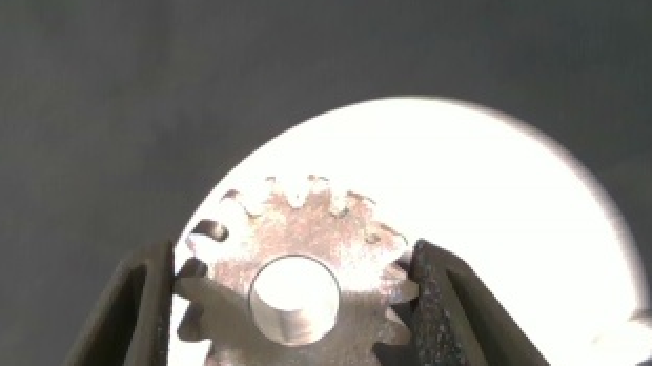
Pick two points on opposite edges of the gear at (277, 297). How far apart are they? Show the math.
Real span ≈ 3.8 cm
Edges: (190, 301), (415, 291)
Span in pixels = √((415 − 190)² + (301 − 291)²) = 225 px
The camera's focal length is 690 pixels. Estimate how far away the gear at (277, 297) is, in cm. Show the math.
Distance from the camera = focal length × real span ÷ span in pixels = 690 × 3.8 ÷ 225 = 11.7 cm
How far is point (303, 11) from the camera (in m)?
0.204
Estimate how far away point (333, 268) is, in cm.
11.5
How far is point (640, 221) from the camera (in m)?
0.201
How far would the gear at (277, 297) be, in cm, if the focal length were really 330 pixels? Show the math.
Distance from the camera = focal length × real span ÷ span in pixels = 330 × 3.8 ÷ 225 = 5.6 cm
